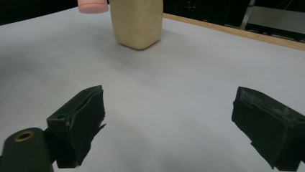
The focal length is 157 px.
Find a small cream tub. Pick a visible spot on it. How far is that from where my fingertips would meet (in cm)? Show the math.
Where the fingertips would meet: at (164, 95), depth ≈ 11.2 cm
Small cream tub: at (137, 23), depth ≈ 27.4 cm
Ahead = object depth - fingertip depth = 27.4 - 11.2 = 16.2 cm
Right of the fingertips ≈ -3.5 cm
Down from the fingertips ≈ -11.7 cm
Total distance = √(ahead² + right² + down²) = √(16.2² + (-3.5)² + (-11.7)²) = 20.3 cm
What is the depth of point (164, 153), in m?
0.159
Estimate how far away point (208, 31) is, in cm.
39.1
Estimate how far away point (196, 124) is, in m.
0.185
